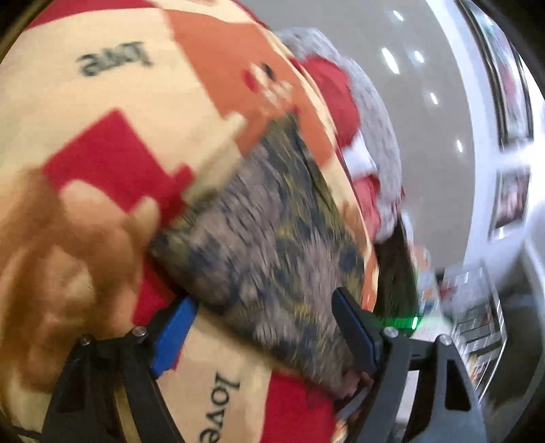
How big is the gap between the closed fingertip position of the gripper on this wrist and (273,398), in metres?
0.115

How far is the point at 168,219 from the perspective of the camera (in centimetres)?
10.8

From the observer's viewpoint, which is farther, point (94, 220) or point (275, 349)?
point (275, 349)

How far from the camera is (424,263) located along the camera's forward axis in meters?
1.443

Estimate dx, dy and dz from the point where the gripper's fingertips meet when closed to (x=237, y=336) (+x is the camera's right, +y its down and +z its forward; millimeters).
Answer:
(-18, 39, 5)

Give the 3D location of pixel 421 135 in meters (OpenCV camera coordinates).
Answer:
(1.054, -0.650, 0.979)

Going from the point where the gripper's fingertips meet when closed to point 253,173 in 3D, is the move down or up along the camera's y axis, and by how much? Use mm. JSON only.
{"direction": "up", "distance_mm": 87}

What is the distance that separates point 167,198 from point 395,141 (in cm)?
123.3

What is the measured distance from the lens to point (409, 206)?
1385mm

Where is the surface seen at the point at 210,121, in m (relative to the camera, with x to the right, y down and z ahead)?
(-0.042, -0.087, 0.144)

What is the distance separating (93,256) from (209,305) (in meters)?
0.071

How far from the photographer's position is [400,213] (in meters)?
1.456

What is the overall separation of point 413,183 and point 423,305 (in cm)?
97.0

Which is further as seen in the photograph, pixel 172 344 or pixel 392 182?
pixel 392 182

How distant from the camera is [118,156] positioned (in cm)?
8.4

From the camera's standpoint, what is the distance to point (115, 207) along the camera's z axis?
3.19 inches

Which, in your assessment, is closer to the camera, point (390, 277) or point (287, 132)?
point (287, 132)

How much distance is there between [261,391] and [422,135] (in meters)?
1.565

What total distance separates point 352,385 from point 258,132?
37.8 centimetres

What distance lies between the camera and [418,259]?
1.454 metres

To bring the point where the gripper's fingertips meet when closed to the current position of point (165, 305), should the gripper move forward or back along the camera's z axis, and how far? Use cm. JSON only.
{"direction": "back", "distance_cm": 3.6}

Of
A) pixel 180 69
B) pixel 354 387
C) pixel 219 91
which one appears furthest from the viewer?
pixel 354 387

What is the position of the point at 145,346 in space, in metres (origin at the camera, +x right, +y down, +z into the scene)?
(-0.048, 0.046, 0.066)

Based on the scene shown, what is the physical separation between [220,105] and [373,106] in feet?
3.340

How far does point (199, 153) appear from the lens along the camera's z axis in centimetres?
13.1

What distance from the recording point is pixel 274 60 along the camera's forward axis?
263 mm

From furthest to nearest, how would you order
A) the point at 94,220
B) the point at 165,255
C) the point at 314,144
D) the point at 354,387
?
the point at 314,144 → the point at 354,387 → the point at 165,255 → the point at 94,220
